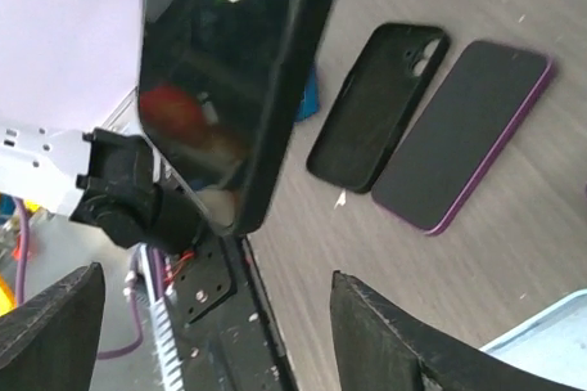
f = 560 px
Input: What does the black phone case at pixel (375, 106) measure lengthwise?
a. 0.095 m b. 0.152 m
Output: b
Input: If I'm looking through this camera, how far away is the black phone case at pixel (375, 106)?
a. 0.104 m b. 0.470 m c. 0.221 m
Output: b
